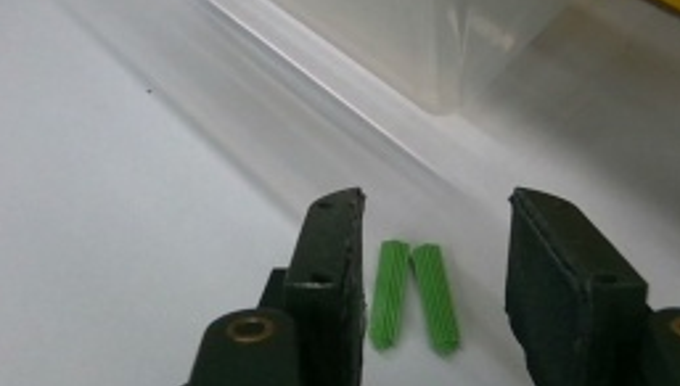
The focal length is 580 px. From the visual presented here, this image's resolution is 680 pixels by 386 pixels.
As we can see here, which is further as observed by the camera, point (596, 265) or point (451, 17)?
point (451, 17)

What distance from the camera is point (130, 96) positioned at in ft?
0.586

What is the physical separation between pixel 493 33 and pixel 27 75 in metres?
0.149

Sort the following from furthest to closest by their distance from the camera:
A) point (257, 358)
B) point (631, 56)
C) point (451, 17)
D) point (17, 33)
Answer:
1. point (17, 33)
2. point (631, 56)
3. point (451, 17)
4. point (257, 358)

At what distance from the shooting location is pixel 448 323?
5.06 inches

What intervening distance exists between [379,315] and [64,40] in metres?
0.140

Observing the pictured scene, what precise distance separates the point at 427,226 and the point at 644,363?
0.079 meters

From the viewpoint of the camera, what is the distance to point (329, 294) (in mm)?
73

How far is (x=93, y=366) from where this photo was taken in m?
0.141

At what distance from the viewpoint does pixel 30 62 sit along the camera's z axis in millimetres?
193

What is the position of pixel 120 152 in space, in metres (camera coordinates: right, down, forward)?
(-0.062, -0.012, 0.170)

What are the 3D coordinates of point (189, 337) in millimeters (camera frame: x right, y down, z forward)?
(-36, 35, 140)

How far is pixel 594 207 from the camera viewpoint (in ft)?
0.450

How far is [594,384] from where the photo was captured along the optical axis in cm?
7.1

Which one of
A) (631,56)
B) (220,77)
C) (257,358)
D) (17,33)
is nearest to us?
(257,358)

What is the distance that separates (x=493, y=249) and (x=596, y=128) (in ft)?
0.147

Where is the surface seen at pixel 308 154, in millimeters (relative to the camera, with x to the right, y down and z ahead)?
(-8, -10, 158)

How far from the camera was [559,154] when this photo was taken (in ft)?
0.477

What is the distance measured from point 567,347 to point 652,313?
0.012m

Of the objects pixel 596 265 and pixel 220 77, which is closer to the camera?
pixel 596 265

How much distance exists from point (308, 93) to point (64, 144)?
0.239ft

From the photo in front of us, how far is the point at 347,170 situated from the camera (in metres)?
0.154
